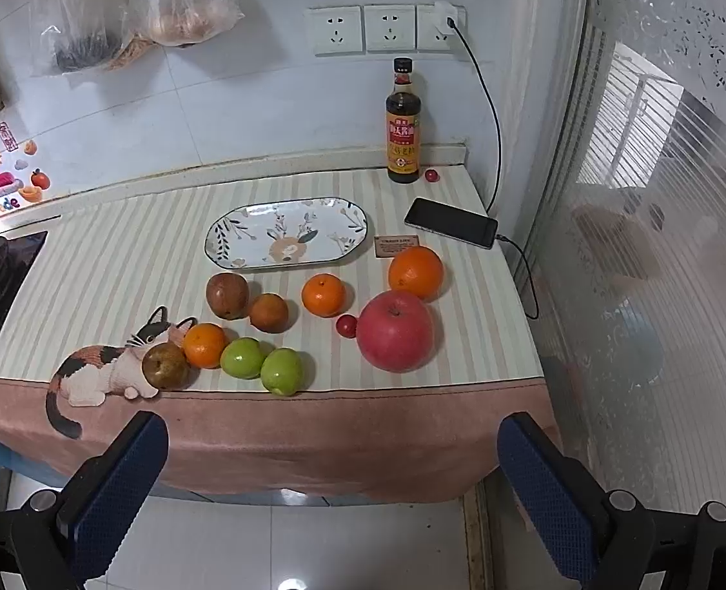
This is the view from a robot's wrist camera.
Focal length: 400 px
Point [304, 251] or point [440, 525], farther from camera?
Of point [304, 251] and point [440, 525], the one with the larger depth is point [440, 525].
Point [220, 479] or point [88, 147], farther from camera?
Of point [220, 479] and point [88, 147], the one with the larger depth is point [88, 147].
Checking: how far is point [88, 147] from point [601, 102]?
The distance from point [88, 147] to point [601, 102] is 38.4 inches.
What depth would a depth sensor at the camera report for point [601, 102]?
The estimated depth of point [601, 102] from the camera is 18.2 inches.
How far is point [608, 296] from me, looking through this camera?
The distance between the lens and point [608, 296] is 20.4 inches.
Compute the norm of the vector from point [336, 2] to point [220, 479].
Point [220, 479] lies at a distance from point [336, 2] of about 31.1 inches.
